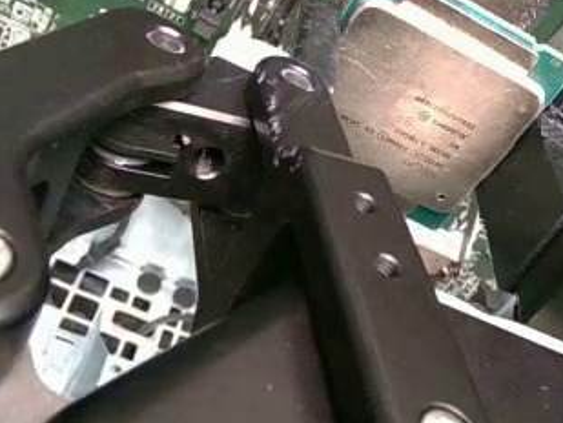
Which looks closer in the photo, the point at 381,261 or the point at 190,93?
the point at 381,261

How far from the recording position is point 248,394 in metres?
0.07

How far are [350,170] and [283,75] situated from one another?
0.03 m

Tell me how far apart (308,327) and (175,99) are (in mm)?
44

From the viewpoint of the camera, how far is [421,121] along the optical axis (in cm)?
14.2

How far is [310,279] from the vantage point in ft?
0.27

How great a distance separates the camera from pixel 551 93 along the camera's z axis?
141mm

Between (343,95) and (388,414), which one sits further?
(343,95)

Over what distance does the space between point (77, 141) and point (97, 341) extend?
0.570ft

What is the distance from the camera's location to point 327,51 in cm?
12.8

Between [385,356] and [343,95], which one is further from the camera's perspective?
[343,95]

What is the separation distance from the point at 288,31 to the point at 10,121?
16.1 centimetres

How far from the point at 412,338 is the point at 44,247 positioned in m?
0.04

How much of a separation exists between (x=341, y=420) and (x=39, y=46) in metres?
0.06

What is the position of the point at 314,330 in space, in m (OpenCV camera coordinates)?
(0.004, 0.012, 0.077)

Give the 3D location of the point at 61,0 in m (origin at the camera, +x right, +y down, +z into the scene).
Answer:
(-0.072, -0.069, 0.240)

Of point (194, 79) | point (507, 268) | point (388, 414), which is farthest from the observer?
point (507, 268)

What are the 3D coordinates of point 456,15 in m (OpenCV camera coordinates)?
(0.033, -0.037, 0.131)

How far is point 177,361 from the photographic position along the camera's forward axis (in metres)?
0.07

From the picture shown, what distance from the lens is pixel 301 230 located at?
85 mm

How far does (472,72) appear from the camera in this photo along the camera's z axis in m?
0.13

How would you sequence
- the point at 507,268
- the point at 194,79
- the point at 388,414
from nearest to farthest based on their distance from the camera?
the point at 388,414
the point at 194,79
the point at 507,268

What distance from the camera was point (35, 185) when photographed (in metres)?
0.09
